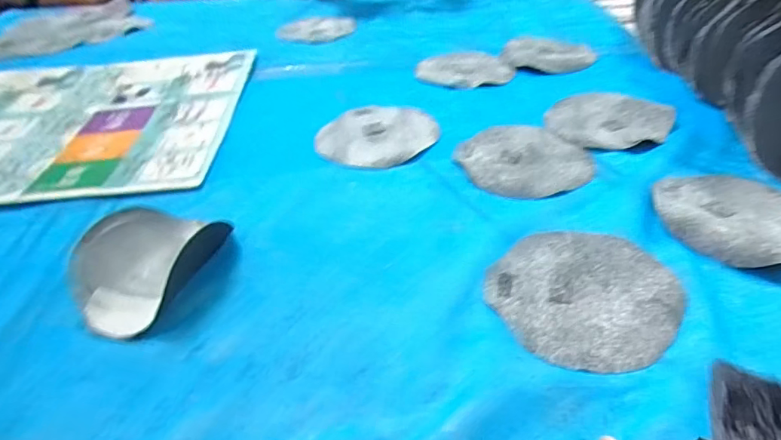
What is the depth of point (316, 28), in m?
0.890
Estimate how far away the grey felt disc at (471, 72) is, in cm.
72.1
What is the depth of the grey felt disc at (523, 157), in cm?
53.4
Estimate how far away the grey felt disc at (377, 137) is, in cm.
59.1
